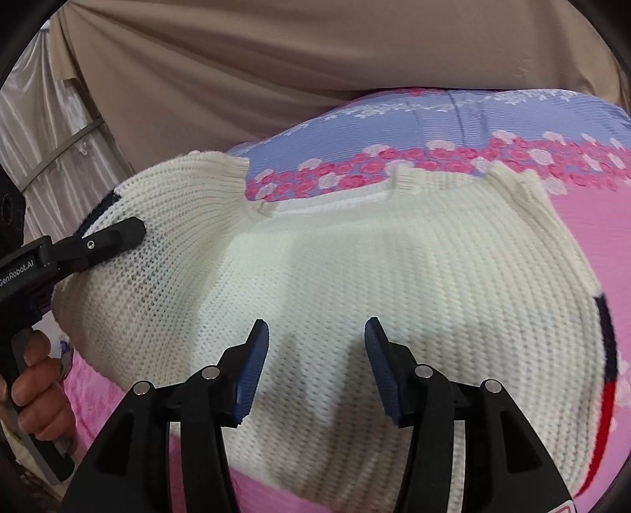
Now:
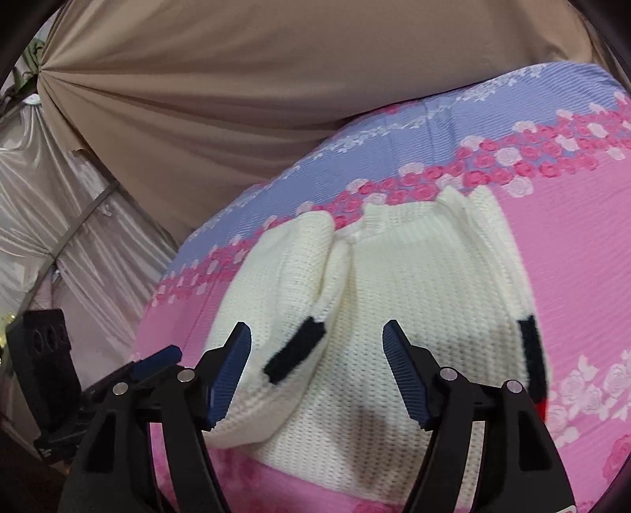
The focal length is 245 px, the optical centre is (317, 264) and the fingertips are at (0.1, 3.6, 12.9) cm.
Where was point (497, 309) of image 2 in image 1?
[573, 285]
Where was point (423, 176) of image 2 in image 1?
[456, 154]
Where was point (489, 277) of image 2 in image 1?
[559, 252]
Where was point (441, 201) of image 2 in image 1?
[494, 174]
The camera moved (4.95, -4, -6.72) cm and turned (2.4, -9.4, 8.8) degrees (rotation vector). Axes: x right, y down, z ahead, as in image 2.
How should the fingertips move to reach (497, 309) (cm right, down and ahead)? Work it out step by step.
Match in image 1: (573, 285)
Lens distortion: too large to triangulate
Depth by eye ~ 13.0 cm
Right of the camera ~ 12.2 cm
Down from the camera ~ 3.1 cm
From the fingertips = (right, down, depth) - fingertips = (12.2, 3.1, 13.0) - (0.1, 3.6, 12.9) = (12.1, -0.5, 0.1) cm
Between the fingers? no
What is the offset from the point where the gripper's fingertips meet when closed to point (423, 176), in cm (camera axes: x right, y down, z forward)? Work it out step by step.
Match in image 1: (456, 154)
Lens distortion: too large to triangulate
Depth by eye ~ 28.9 cm
Right of the camera ~ 14.1 cm
Down from the camera ~ -11.6 cm
From the fingertips = (right, down, depth) - fingertips = (14.1, -11.6, 28.9) - (0.1, 3.6, 12.9) = (14.0, -15.2, 16.0) cm
Between the fingers? no
